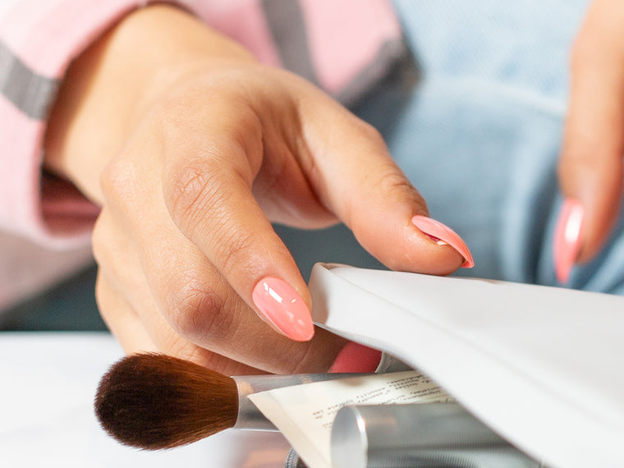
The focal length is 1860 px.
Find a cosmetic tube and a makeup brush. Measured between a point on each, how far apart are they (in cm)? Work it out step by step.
Cosmetic tube: at (425, 450), depth ~ 46.6 cm
Makeup brush: at (181, 401), depth ~ 49.6 cm
Gap in the image plane ~ 6.9 cm
Depth gap = 49.6 - 46.6 = 3.0 cm
Total distance = sqrt(gap in the image plane**2 + depth gap**2) = sqrt(6.9**2 + 3.0**2) = 7.5 cm
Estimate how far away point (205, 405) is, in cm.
50.2
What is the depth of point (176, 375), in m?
0.497
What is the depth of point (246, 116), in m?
0.588
